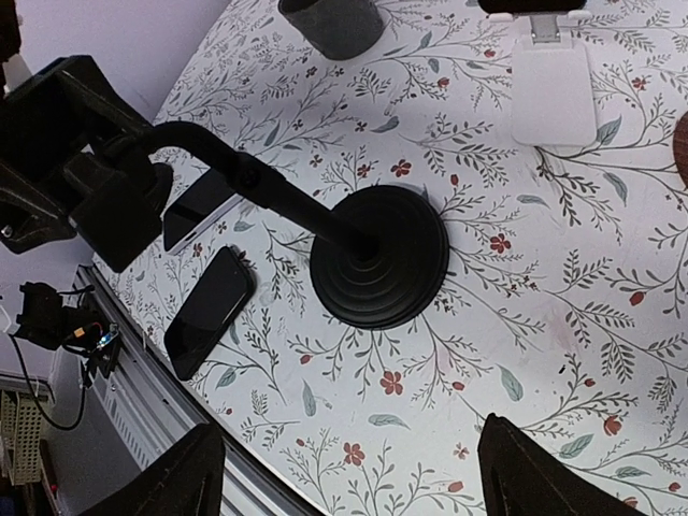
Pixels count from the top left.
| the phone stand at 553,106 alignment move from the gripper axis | 6.2 inches to the right, 3.6 inches up. |
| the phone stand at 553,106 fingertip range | 10.5 inches. |
